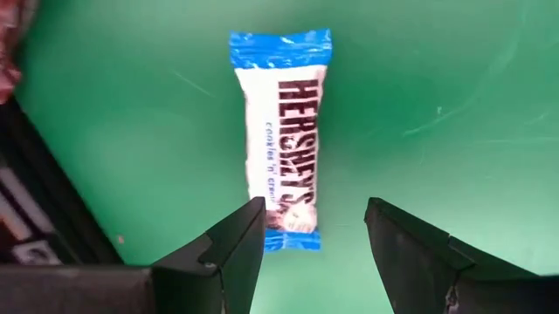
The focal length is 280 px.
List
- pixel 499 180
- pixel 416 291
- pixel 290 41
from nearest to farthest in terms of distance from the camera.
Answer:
pixel 416 291
pixel 290 41
pixel 499 180

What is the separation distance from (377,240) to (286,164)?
1.66 inches

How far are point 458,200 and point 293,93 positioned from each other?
91 mm

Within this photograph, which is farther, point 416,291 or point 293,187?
point 293,187

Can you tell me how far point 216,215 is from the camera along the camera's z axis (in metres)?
0.141

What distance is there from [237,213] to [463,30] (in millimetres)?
101

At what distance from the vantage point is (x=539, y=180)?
0.120m

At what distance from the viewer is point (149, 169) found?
0.437 ft

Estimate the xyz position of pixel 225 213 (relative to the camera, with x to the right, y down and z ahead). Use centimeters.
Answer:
(-2.8, 2.6, 14.0)

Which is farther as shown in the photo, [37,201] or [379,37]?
[37,201]

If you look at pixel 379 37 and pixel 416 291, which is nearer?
pixel 416 291

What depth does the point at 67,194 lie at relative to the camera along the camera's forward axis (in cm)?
13.8

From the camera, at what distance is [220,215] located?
14.1 cm

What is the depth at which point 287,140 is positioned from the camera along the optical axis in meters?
0.106

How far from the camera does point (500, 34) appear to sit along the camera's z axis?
0.323ft

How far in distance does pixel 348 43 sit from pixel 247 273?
0.086 meters

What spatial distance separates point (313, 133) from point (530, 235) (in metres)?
0.118

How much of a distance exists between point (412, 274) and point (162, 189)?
0.114 meters

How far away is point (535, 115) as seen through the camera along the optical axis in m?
0.109

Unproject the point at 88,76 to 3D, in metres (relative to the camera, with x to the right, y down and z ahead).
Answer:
(-0.081, -0.035, 0.117)

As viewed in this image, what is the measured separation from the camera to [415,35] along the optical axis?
0.101 meters

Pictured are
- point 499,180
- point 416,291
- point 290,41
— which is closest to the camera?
point 416,291

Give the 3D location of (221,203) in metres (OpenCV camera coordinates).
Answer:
(-0.029, 0.021, 0.138)
